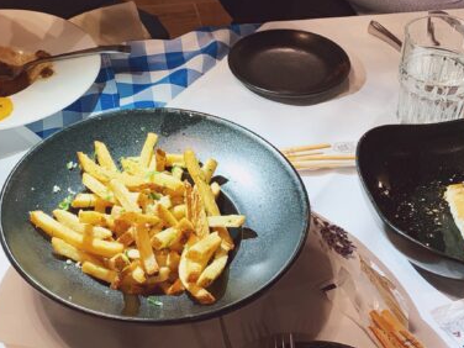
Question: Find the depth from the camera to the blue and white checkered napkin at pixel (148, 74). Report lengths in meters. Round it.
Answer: Around 1.23 meters.

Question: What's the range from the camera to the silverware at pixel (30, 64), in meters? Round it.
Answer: Around 1.19 meters.

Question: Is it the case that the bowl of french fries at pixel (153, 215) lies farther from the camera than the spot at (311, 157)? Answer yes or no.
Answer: No.

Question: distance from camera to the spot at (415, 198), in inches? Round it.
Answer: Around 41 inches.

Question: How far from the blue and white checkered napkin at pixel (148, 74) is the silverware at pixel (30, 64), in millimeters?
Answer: Around 127 millimeters.

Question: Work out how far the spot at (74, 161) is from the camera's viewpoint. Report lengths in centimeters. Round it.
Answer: Around 105 centimeters.

